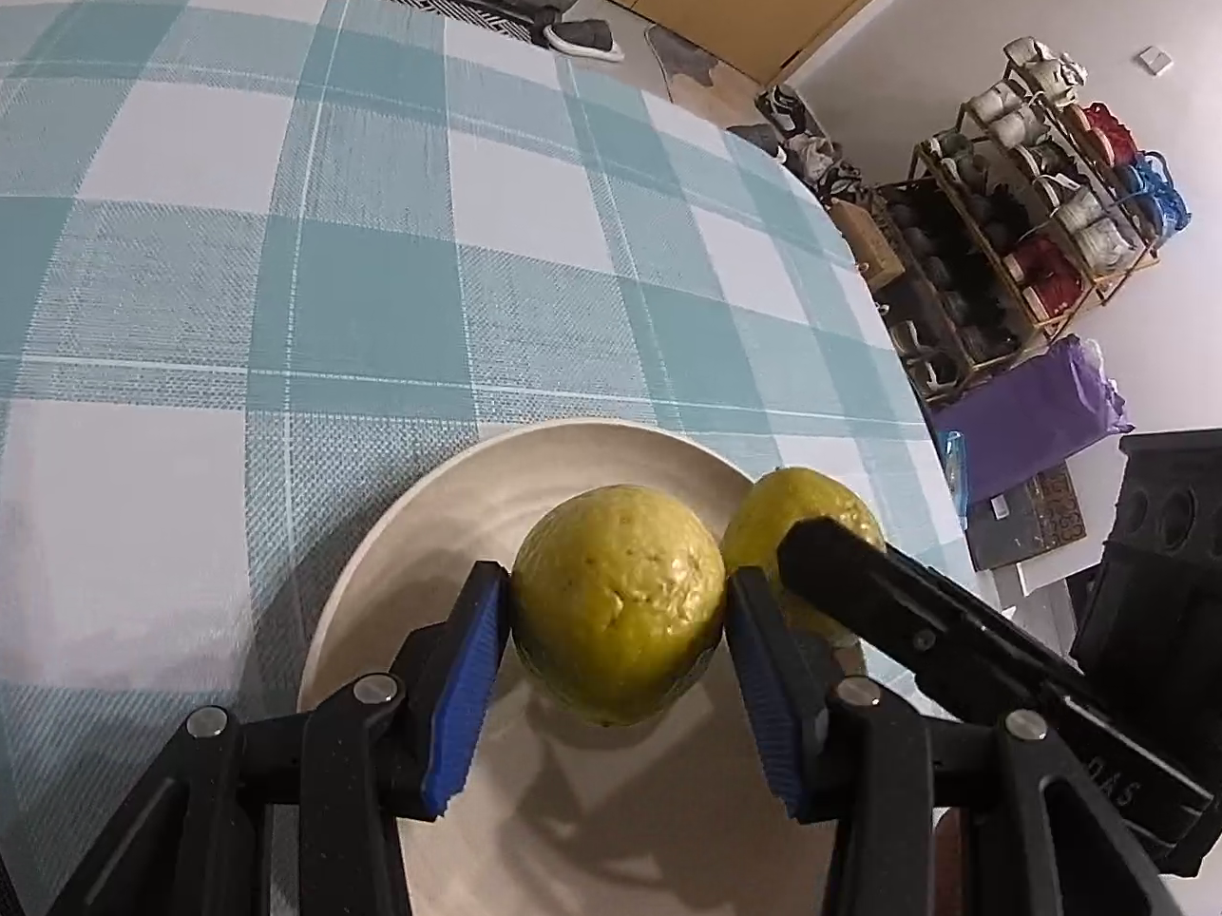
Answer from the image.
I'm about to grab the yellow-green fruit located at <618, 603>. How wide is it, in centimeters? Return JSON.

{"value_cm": 4.7}

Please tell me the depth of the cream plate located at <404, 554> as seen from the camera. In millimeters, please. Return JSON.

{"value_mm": 134}

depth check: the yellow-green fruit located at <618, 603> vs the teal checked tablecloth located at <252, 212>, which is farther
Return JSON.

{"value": "teal checked tablecloth"}

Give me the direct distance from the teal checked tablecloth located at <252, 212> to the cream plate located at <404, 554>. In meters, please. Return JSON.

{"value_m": 0.130}

